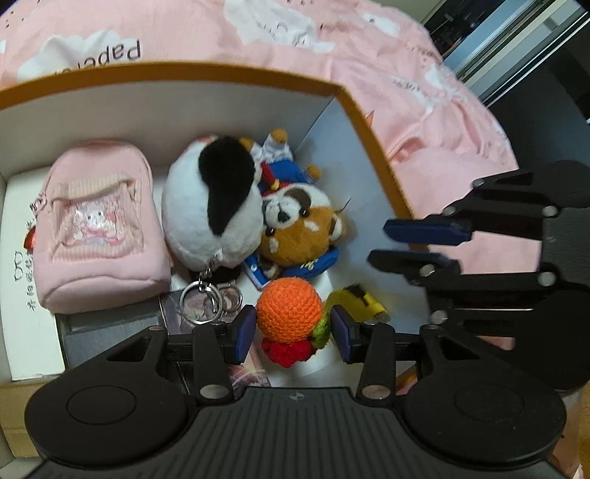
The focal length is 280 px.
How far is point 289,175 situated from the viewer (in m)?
0.220

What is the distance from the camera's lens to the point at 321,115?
0.738 ft

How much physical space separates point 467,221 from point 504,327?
6.9 centimetres

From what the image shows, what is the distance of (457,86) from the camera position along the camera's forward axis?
673 mm

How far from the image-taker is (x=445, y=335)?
84 mm

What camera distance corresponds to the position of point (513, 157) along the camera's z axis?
588mm

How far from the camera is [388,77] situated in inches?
13.91

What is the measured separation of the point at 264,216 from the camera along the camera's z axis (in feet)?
0.664

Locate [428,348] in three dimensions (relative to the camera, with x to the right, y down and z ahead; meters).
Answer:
(0.041, 0.032, 0.077)

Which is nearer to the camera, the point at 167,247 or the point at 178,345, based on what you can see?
the point at 178,345

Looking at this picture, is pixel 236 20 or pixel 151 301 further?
pixel 236 20

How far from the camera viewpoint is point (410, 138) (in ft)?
0.998

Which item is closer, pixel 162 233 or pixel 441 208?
pixel 162 233

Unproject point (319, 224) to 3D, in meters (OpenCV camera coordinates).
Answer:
(0.016, -0.017, 0.205)

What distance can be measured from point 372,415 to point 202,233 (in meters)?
0.130

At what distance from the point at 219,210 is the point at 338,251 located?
10.6 cm

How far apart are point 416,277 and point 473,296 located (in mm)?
34

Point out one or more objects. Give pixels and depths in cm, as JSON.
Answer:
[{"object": "crochet orange", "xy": [288, 308], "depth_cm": 14.4}, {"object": "box", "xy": [361, 122], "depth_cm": 19.3}]
